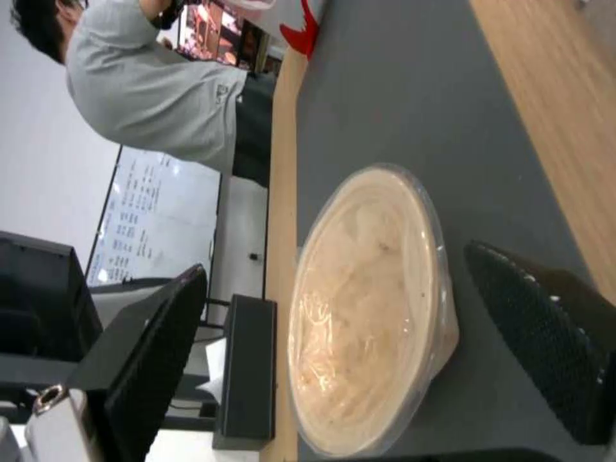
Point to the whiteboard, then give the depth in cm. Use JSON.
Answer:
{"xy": [154, 219], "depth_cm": 326.0}

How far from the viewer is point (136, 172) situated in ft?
10.87

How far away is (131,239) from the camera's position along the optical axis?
3.10 metres

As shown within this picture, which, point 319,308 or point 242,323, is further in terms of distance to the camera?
point 242,323

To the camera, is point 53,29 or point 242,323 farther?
point 53,29

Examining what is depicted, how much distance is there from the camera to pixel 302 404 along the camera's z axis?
0.28m

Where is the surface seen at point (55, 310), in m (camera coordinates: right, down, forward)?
(-0.566, 0.123, 0.682)

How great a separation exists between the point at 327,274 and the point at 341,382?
0.08 m

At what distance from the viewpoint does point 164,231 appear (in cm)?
327.4

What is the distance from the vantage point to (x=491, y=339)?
19.7 centimetres

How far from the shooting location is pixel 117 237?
3046 mm

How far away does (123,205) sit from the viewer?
3155 millimetres

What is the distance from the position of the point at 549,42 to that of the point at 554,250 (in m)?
0.09

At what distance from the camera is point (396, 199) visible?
0.21 meters

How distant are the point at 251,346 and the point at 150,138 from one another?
104.1 cm

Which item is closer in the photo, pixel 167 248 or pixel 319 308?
pixel 319 308

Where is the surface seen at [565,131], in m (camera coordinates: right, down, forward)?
(0.138, -0.043, 0.167)

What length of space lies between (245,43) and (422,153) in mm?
2152
